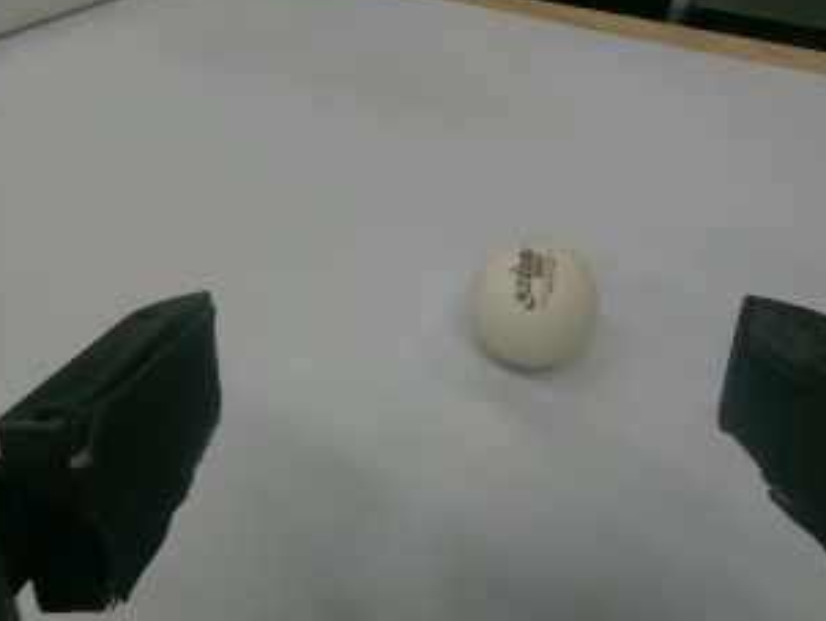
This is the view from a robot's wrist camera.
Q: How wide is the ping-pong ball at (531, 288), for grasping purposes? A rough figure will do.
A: Around 4 centimetres across.
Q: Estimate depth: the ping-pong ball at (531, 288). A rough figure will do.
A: The camera is 17 centimetres from the ping-pong ball at (531, 288).
